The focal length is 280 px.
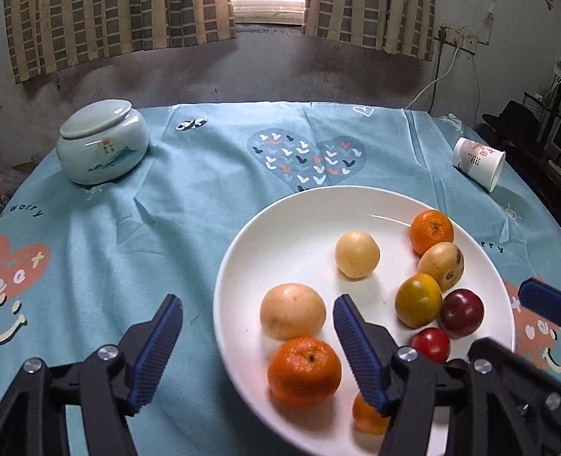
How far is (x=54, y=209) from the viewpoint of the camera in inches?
10.60

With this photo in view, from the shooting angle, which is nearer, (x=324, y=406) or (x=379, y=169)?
(x=324, y=406)

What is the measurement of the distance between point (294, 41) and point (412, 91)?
0.502 m

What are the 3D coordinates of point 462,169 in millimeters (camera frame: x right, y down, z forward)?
(303, -94, 383)

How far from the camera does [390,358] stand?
0.077 meters

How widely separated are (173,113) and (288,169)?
267 millimetres

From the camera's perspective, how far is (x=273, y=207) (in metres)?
0.251

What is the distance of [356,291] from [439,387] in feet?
0.527

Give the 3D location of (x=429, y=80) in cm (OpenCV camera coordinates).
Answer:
(60.3, -57.7, 87.8)

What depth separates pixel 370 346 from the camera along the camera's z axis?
8.4 centimetres

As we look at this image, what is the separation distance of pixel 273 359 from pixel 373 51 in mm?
1030

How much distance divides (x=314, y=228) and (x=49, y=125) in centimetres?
120.5

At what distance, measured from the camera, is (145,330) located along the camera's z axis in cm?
8.6

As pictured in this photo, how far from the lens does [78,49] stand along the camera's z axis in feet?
2.031

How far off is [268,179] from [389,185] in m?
0.159

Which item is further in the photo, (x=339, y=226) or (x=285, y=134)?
(x=285, y=134)

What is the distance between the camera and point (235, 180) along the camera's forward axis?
1.047 feet

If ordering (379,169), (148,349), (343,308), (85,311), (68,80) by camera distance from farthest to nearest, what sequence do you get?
1. (68,80)
2. (379,169)
3. (85,311)
4. (343,308)
5. (148,349)

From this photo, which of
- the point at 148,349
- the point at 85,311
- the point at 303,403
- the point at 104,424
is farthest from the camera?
the point at 85,311

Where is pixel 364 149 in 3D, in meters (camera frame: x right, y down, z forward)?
(0.124, -0.113, 0.384)

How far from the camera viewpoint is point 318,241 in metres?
0.260

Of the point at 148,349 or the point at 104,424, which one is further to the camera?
the point at 148,349

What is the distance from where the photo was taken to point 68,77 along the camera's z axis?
70.8 centimetres
